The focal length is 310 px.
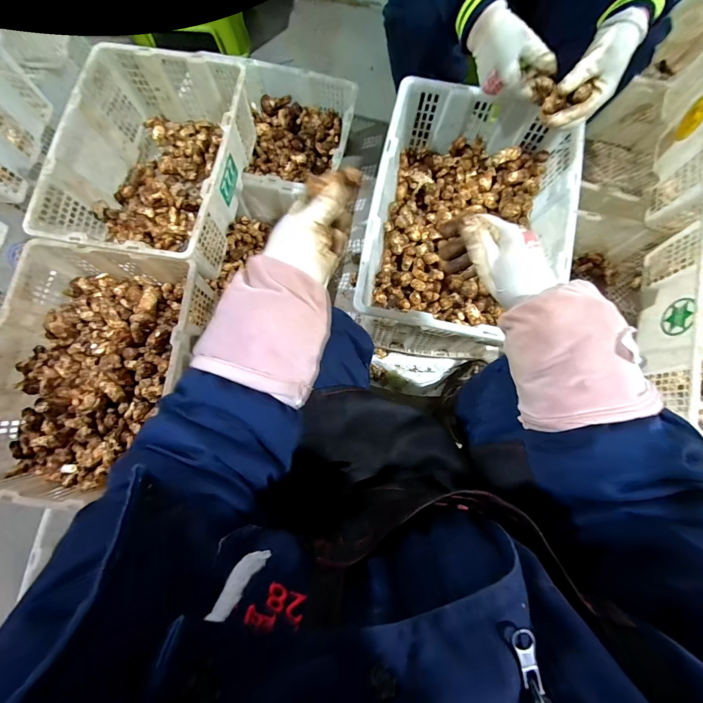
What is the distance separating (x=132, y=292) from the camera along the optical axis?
0.665 metres

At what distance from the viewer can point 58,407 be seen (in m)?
0.640

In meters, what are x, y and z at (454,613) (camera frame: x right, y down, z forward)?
(0.046, 0.117, 0.139)

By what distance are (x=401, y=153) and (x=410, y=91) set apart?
0.117 meters

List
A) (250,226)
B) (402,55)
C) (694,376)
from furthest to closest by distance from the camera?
1. (250,226)
2. (402,55)
3. (694,376)

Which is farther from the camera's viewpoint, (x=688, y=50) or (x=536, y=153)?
(x=688, y=50)

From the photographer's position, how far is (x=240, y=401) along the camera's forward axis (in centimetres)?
28.6

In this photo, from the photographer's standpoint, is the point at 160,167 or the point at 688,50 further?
the point at 688,50

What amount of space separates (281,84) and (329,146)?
24.7 centimetres

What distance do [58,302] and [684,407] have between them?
1287mm

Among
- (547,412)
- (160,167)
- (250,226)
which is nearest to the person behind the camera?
(547,412)

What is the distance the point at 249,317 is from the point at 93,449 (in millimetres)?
569

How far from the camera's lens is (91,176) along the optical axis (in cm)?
71.4

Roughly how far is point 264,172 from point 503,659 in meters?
1.066

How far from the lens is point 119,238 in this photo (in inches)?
29.74

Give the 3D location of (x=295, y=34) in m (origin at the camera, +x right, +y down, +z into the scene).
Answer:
(-0.193, -1.093, 1.075)

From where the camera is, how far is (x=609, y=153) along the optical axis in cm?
104.1

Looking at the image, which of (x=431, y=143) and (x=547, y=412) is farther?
(x=431, y=143)

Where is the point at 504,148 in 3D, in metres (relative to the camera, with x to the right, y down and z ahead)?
(0.326, -0.432, 0.662)

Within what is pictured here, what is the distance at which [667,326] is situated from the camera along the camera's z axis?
66.4 centimetres

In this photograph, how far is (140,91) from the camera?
0.796 meters

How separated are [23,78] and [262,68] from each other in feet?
1.936

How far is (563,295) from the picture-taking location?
288 millimetres
